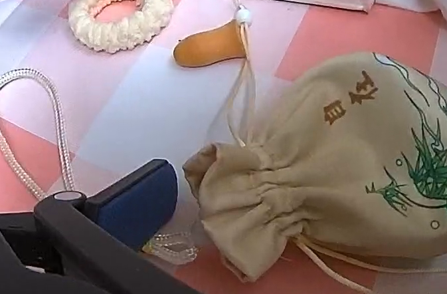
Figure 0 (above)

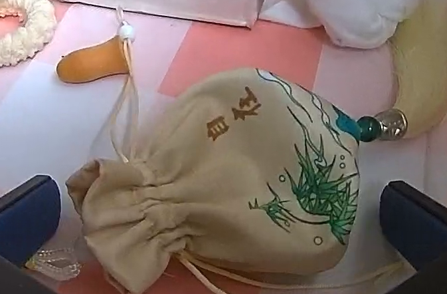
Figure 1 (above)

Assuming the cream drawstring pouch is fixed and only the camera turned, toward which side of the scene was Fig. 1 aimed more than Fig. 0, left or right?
right
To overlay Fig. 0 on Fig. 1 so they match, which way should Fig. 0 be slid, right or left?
left
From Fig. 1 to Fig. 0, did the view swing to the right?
no
